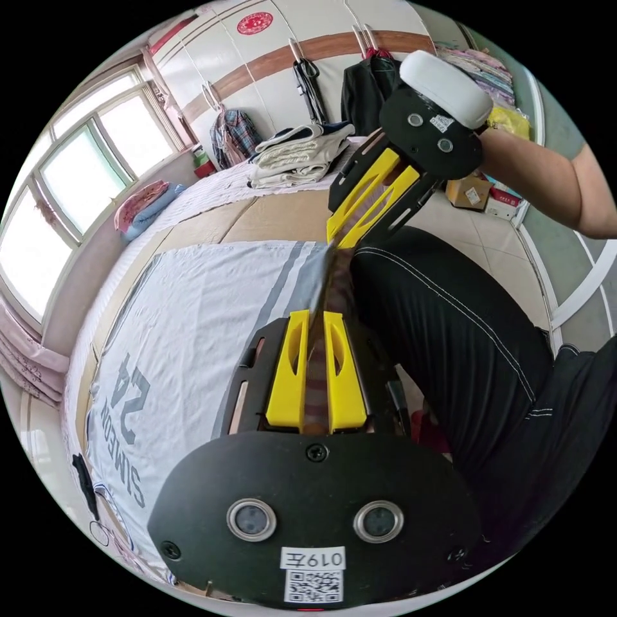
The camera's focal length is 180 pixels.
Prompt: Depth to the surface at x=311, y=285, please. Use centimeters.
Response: Close to 28.4 centimeters.

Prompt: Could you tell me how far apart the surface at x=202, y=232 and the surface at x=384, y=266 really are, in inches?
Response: Approximately 23.7 inches.

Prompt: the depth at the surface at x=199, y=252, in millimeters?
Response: It's roughly 460 millimeters from the lens.

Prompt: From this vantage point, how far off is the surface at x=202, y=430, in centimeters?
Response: Roughly 21.5 centimeters.

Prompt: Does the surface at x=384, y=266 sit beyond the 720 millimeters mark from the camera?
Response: No.

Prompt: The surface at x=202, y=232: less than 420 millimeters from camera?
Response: No.

